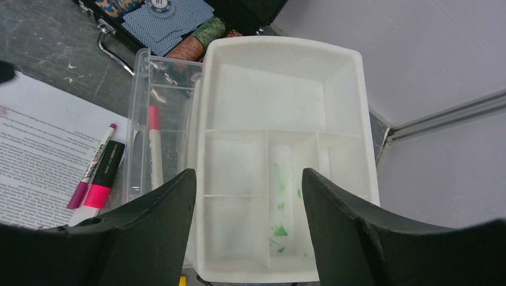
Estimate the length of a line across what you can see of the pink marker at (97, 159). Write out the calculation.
Actual span ≈ 14.0 cm
Edge pixels: (72, 208), (115, 125)
Span in pixels = √((115 - 72)² + (208 - 125)²) = 93 px
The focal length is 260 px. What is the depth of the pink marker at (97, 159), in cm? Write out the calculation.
Distance from the camera = focal length × actual span / span in pixels = 260 × 14.0 / 93 = 39.1 cm
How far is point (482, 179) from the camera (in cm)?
42.1
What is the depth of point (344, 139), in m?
0.28
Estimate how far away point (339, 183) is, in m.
0.29
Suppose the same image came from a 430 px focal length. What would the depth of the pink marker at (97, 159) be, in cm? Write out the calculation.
Distance from the camera = focal length × actual span / span in pixels = 430 × 14.0 / 93 = 64.7 cm
